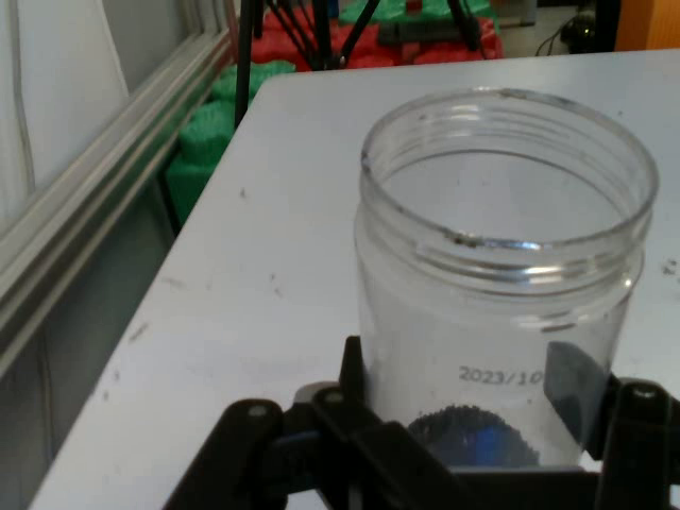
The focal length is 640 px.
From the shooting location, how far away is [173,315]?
44.4cm

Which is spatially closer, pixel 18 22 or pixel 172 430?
pixel 172 430

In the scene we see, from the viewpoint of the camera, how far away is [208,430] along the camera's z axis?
1.174 ft

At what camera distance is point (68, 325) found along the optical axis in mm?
720

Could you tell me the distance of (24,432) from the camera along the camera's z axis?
2.101 feet

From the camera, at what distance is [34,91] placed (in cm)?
67.4

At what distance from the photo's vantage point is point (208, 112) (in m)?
0.88

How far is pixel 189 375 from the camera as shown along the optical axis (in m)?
0.39

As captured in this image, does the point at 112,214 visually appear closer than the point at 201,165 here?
Yes

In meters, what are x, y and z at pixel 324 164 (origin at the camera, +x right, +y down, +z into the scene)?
(-0.014, -0.086, 0.600)

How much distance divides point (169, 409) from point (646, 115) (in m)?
0.51

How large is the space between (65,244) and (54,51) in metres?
0.25

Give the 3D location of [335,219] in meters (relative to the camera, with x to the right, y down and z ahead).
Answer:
(-0.004, -0.030, 0.520)

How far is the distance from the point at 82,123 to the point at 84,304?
8.35 inches

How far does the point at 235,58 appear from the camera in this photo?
1.07m

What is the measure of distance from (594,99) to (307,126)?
0.955ft

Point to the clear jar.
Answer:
(502, 288)

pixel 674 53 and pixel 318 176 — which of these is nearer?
pixel 318 176
